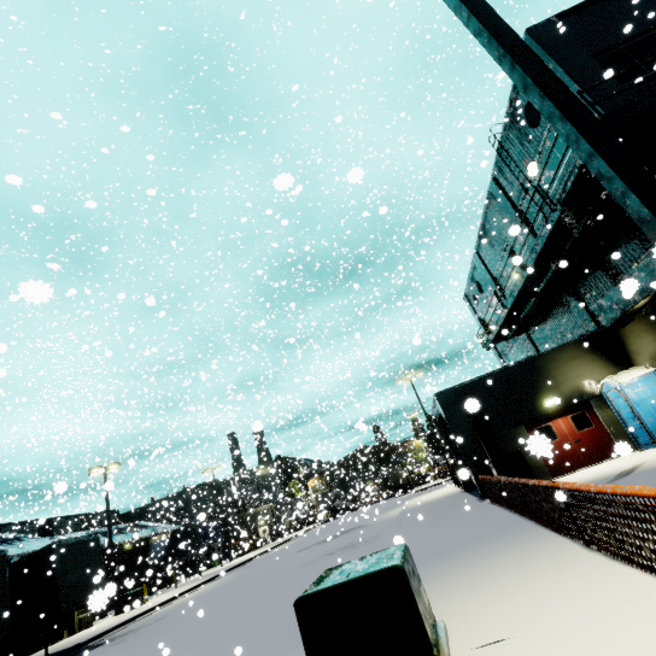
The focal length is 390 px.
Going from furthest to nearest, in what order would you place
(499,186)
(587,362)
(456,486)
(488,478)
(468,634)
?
1. (456,486)
2. (499,186)
3. (587,362)
4. (488,478)
5. (468,634)

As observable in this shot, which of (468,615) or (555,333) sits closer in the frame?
(468,615)

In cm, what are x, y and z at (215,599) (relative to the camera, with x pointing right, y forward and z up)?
(-539, 1819, -1292)

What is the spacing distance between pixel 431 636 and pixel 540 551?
3940 millimetres

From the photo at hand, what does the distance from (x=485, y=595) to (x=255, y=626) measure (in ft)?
24.0

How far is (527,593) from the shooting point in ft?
17.4

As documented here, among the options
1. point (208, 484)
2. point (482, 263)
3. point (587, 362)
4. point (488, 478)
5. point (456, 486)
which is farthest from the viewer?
point (208, 484)

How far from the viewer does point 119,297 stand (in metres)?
7.93

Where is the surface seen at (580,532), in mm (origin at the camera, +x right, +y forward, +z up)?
(4087, 6400, -3323)

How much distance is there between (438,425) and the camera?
1014 inches

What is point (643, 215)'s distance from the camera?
2.75 meters

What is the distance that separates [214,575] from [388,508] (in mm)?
18383

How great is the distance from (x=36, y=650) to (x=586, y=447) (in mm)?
35834

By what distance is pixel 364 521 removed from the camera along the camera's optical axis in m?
33.8

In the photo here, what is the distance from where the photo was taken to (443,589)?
22.2ft

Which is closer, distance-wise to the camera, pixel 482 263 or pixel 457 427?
pixel 457 427

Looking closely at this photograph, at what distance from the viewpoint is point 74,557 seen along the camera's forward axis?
1740 centimetres

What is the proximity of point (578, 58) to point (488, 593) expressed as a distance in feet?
55.2

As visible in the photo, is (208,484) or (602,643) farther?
(208,484)

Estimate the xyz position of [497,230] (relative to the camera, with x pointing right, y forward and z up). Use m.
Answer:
(10.65, 24.71, 6.12)

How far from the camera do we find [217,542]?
5418 centimetres

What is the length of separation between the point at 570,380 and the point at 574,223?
24.7 feet

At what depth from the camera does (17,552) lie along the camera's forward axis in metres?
24.1
